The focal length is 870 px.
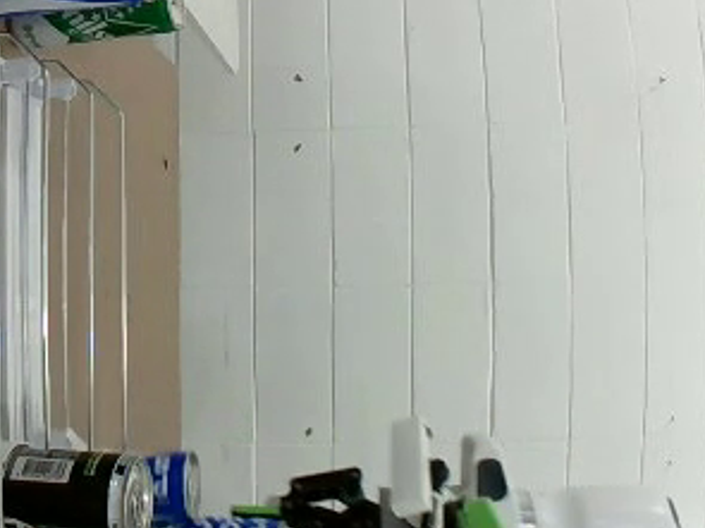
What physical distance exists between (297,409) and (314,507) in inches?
59.54

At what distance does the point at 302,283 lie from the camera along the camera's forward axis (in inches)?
85.25

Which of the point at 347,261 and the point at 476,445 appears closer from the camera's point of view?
the point at 476,445

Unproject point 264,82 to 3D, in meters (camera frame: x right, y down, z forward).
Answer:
(-0.220, -0.465, 2.179)

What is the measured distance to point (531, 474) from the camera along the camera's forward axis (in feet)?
6.944

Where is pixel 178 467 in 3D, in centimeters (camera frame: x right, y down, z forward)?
(-12.2, 14.5, 59.8)

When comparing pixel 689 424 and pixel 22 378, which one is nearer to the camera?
pixel 22 378

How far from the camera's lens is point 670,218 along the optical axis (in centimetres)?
213.3

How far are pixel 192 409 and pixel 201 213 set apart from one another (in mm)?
499

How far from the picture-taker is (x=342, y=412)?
2.148 m

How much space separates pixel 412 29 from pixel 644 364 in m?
1.031

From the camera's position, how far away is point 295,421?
2.148 meters

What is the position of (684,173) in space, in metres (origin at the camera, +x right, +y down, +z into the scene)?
(0.866, -0.231, 2.136)

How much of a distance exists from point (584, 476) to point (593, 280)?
49.1cm

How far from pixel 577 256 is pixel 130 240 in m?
1.472

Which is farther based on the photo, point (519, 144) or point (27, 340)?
point (519, 144)

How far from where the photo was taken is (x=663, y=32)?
2.141 metres

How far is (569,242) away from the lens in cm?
214.5

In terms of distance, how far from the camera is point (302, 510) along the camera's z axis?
647 mm

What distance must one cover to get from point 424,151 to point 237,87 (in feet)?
1.648

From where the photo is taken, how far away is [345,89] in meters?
2.177
